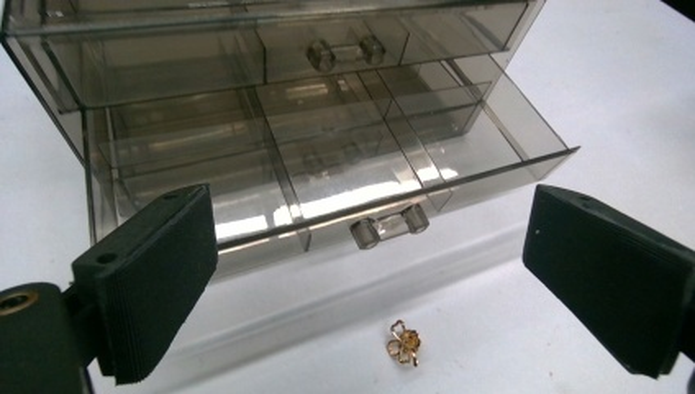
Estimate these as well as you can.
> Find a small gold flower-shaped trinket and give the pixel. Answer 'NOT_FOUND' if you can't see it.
(404, 342)
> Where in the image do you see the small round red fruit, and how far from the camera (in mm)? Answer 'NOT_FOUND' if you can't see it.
NOT_FOUND
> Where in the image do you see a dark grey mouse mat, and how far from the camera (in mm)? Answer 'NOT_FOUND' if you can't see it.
NOT_FOUND
